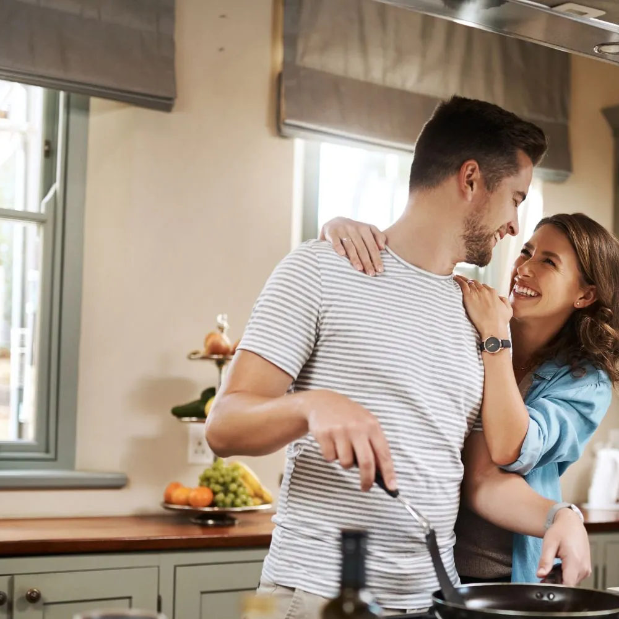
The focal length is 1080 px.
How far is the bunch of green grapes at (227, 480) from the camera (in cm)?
302.0
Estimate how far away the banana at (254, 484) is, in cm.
314.8
